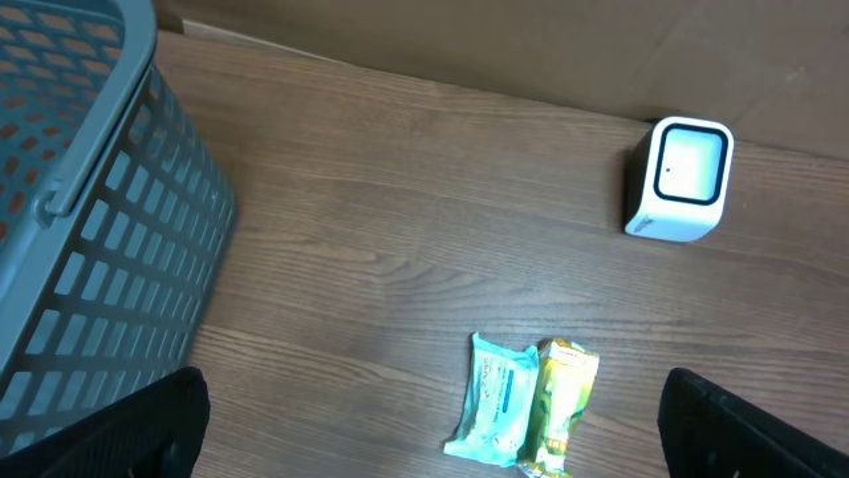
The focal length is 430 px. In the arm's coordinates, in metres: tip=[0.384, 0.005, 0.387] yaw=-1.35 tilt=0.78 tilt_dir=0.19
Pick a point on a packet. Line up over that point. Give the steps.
Packet: at (487, 442)
Where the gripper would land: (409, 386)
Offset right in the image ≈ 0.079 m
Offset up in the image ≈ -0.053 m
Image right, in the arm's axes = (cos(yaw), sin(yaw)) = (cos(-1.35), sin(-1.35)) = (0.219, -0.976)
Image up, in the arm's axes = (-sin(yaw), cos(yaw)) = (0.976, 0.219)
Move = offset right × image right + offset up × image up = 0.079 × (0.219, -0.976) + (-0.053) × (0.976, 0.219) = (-0.034, -0.089) m
Target = tip + move = (0.384, 0.005) + (-0.034, -0.089) = (0.350, -0.084) m
Length of the move = √((-0.034)² + (-0.089)²) = 0.095 m
Already lined up (within 0.02 m)? 0.095 ≥ 0.02, so no
